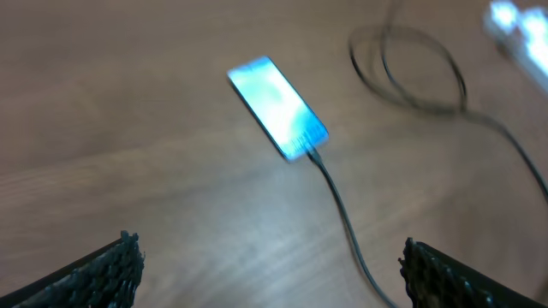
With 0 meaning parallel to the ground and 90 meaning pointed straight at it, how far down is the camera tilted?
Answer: roughly 63 deg
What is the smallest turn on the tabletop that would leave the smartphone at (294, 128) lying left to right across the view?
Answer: roughly 57 deg
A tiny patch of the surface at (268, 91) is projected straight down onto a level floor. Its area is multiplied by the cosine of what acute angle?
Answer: roughly 1 deg
